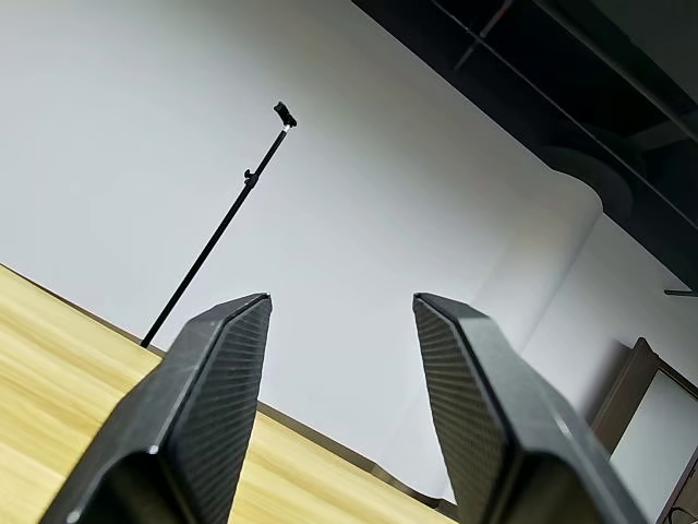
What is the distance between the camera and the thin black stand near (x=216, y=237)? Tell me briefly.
The camera is 0.818 m from the thin black stand near (x=216, y=237).
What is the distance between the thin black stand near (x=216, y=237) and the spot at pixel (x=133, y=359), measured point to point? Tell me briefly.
0.323 m or so.
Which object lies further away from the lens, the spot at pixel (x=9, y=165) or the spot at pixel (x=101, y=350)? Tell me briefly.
the spot at pixel (x=9, y=165)
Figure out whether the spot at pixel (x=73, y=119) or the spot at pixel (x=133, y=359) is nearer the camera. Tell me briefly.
The spot at pixel (x=133, y=359) is closer to the camera.
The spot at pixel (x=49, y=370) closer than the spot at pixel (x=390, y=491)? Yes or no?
yes
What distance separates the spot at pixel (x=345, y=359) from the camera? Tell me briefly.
It's about 1.707 m away.
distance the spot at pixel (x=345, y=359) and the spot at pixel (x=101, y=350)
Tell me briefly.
The distance is about 1.195 m.
